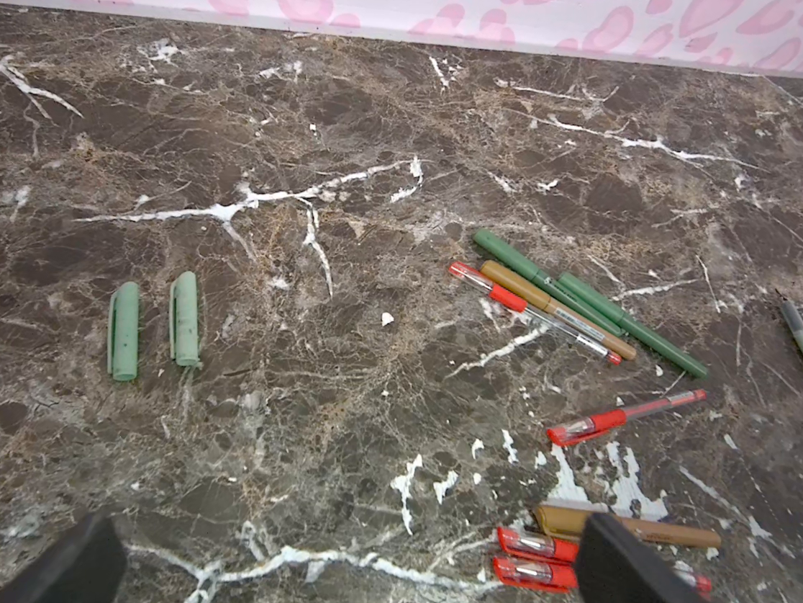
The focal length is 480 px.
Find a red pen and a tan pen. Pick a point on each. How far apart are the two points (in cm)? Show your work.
Red pen: at (599, 423), depth ≈ 34.6 cm
Tan pen: at (493, 268), depth ≈ 38.6 cm
Offset in the image plane ≈ 12.2 cm
Depth offset = 38.6 - 34.6 = 4.0 cm
Straight-line distance = √(offset in the image plane² + depth offset²) = √(12.2² + 4.0²) = 12.8 cm
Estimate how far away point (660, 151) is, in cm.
52.6
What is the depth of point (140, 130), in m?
0.381
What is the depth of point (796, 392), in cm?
41.6
